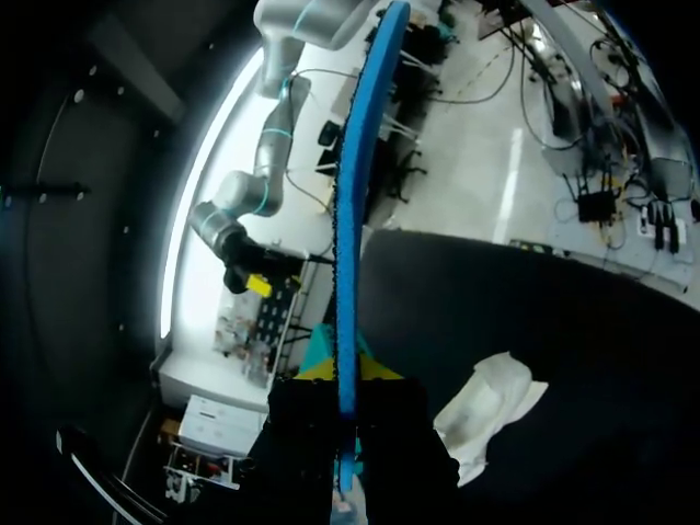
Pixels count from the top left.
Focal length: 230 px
Of the shoe at pixel [489, 408] and the surface at [193, 351], the camera is closer to the shoe at pixel [489, 408].
Of the insole at pixel [347, 218] and the surface at [234, 147], the camera is closer to the insole at pixel [347, 218].
Of the surface at [509, 344] and the surface at [345, 112], the camera is closer to the surface at [509, 344].
The camera is separated from the surface at [316, 241] by 3.12 m.
When the surface at [193, 179] and the surface at [222, 357] are compared by camera distance, the farther is the surface at [222, 357].
The distance from the shoe at pixel [489, 408] to the insole at pixel [347, 218] is 0.28 m.
The direct distance between the surface at [345, 112] and the surface at [193, 351] works out to 4.43 m.
